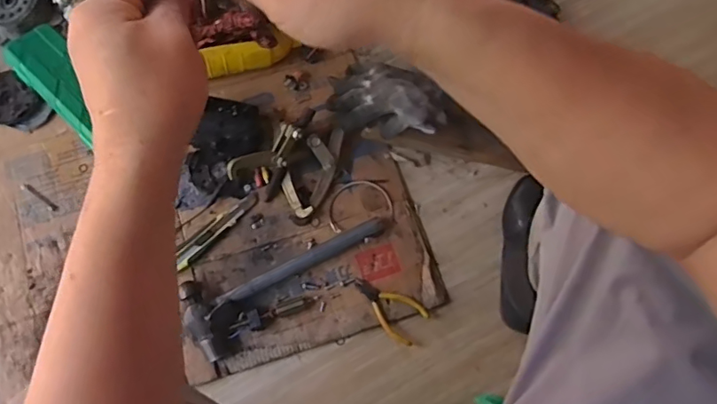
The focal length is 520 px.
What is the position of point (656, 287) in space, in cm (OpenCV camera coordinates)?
(20.0, 5.7, 39.1)

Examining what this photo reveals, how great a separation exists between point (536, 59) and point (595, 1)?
0.927 m

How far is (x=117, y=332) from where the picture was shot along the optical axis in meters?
0.246

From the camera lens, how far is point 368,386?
792 mm

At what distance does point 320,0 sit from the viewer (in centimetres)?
23.8

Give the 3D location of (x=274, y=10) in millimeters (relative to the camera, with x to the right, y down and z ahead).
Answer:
(-42, -94, 247)

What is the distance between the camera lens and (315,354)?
80.3 cm

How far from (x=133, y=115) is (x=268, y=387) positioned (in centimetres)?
63.4

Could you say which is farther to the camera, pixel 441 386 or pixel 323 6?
pixel 441 386

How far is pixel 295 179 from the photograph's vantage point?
2.823 ft

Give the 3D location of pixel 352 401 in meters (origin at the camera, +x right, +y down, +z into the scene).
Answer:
(-0.014, 0.290, 0.788)

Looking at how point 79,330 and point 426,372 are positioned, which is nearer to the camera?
point 79,330

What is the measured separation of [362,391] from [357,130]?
15.87 inches

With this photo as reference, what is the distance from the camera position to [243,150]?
0.821m

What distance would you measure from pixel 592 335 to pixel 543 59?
0.242 metres

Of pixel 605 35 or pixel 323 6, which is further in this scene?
pixel 605 35

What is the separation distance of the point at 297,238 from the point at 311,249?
35mm

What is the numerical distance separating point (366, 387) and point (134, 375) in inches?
22.82

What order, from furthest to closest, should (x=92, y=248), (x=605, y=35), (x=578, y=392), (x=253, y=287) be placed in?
(x=605, y=35)
(x=253, y=287)
(x=578, y=392)
(x=92, y=248)

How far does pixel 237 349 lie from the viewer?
2.572 ft

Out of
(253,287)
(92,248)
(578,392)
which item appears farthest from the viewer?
(253,287)

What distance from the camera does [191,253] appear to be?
0.801 m

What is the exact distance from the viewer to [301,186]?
0.858m
